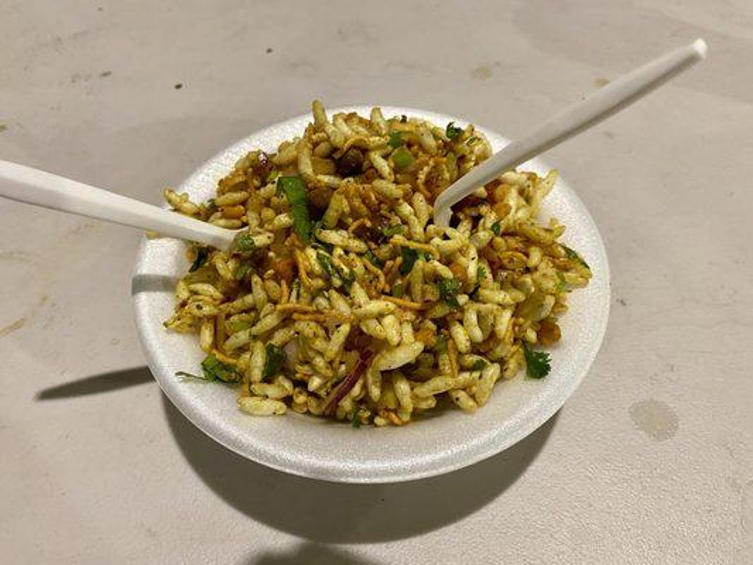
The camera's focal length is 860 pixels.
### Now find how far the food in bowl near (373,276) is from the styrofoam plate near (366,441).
Best guess: 5.7 centimeters.

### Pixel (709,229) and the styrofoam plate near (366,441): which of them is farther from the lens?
Pixel (709,229) is more distant.

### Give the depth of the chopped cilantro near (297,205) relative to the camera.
Roughly 30.9 centimeters from the viewpoint.

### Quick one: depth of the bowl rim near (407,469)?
Approximately 27.6 centimeters.

